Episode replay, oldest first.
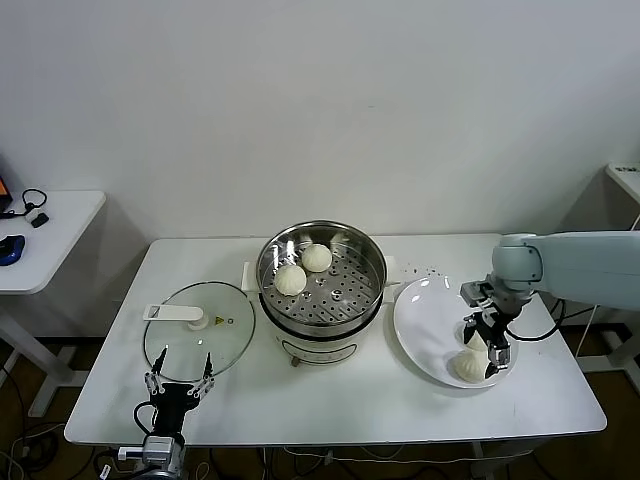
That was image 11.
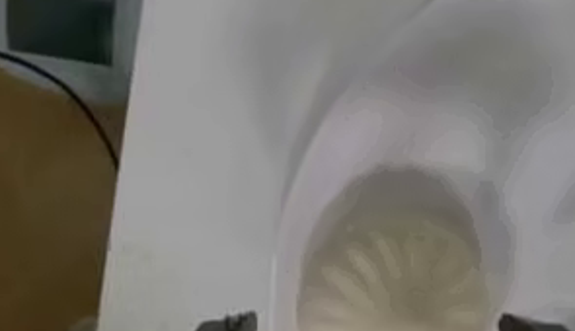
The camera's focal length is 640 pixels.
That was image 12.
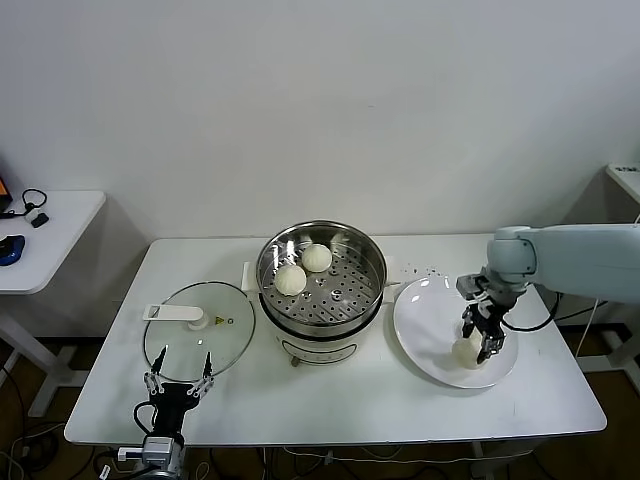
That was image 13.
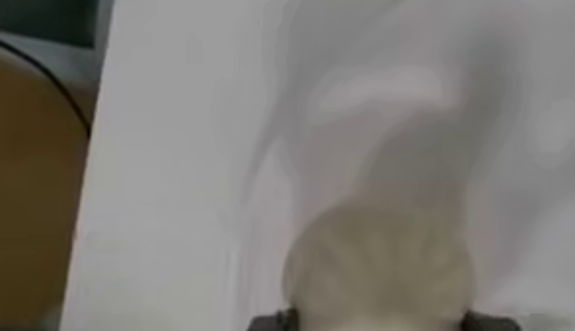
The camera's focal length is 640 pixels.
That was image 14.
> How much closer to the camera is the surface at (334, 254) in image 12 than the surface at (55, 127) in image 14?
948mm.
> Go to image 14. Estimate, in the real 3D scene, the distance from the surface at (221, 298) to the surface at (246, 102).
About 95mm.
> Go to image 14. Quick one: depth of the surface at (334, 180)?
About 276mm.
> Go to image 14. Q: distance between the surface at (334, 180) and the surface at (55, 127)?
About 1015mm.
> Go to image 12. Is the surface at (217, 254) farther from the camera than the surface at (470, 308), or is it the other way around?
The surface at (217, 254).
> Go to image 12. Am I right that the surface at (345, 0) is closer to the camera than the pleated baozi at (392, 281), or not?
No.
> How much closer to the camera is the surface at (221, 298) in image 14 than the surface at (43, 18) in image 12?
616mm.
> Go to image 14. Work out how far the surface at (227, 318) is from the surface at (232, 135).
About 88mm.
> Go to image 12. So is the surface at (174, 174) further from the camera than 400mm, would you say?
No.
